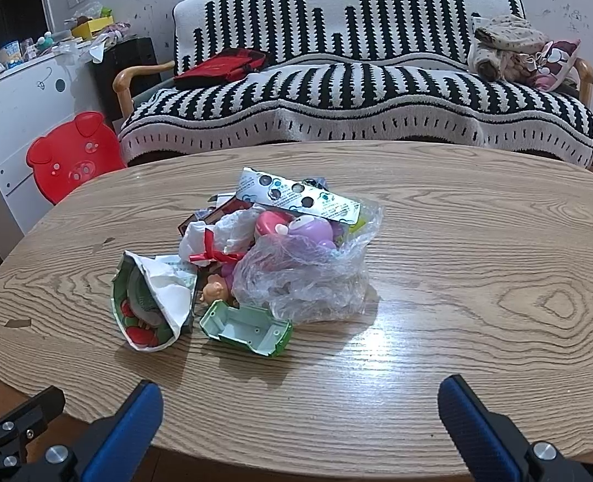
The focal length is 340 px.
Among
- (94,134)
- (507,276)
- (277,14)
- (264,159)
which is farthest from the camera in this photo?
(277,14)

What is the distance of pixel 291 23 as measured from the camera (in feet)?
4.08

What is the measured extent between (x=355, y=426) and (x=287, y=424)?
0.05 meters

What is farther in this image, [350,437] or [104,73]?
[104,73]

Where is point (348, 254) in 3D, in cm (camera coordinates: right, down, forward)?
(3.9, 1.0, 25.5)

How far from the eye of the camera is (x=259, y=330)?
0.26 m

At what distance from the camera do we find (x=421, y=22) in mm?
1138

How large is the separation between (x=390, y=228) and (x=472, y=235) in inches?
3.84

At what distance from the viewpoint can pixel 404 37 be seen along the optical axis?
1.17m

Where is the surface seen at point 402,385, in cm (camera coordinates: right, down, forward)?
(7.9, 10.5, 22.4)

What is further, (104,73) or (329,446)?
(104,73)

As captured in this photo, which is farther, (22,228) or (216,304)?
(22,228)

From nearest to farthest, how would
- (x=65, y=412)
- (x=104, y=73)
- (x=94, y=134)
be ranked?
(x=65, y=412)
(x=94, y=134)
(x=104, y=73)

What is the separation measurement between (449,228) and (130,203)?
0.49 meters

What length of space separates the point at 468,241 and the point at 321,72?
898mm

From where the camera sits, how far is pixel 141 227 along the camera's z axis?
0.46m

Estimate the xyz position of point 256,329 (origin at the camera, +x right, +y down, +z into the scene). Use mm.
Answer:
(-32, 70, 260)

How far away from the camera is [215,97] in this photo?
99.8 centimetres

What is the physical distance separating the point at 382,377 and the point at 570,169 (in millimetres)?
577

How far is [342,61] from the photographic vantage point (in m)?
1.24

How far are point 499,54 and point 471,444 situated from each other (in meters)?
1.21

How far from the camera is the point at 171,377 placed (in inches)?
9.97

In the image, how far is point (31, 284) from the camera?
398 mm
